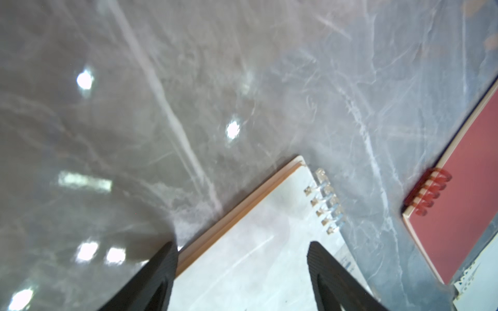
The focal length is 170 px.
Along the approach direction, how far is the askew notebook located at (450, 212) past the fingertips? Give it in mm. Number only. 86
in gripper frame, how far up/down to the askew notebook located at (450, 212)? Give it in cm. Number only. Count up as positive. -5.8
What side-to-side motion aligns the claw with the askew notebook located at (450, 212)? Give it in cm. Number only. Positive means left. -23.6
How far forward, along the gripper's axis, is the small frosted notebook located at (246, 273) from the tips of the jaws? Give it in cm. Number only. 0.6
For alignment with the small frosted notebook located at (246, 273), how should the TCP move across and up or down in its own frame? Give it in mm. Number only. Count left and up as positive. [-2, -30]
